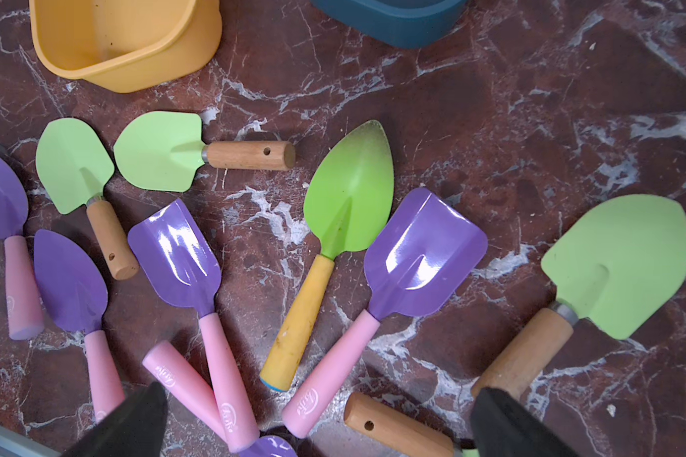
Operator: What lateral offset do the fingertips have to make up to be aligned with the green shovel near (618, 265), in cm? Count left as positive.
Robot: -21.7
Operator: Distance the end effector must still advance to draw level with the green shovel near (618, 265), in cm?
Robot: 13.9
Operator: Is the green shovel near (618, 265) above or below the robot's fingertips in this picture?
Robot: above
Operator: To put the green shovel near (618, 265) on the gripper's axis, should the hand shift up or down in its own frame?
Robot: down
